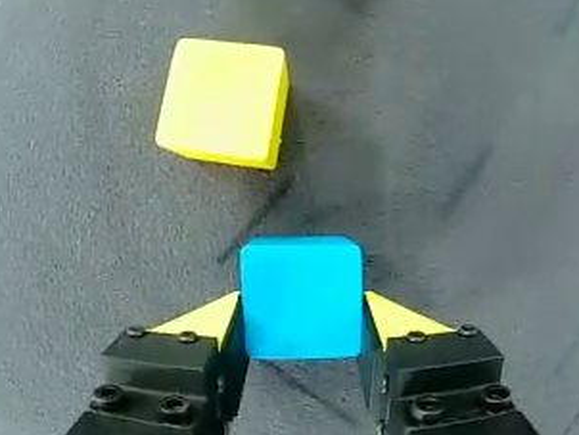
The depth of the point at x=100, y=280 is 13.2 cm.
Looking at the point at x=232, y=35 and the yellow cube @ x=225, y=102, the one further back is the point at x=232, y=35.
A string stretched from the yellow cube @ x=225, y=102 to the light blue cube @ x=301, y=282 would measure 4.7 cm.
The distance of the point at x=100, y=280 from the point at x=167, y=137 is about 6.6 cm.
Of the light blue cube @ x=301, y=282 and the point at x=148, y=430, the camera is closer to the point at x=148, y=430.
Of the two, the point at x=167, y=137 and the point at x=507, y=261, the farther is the point at x=507, y=261.
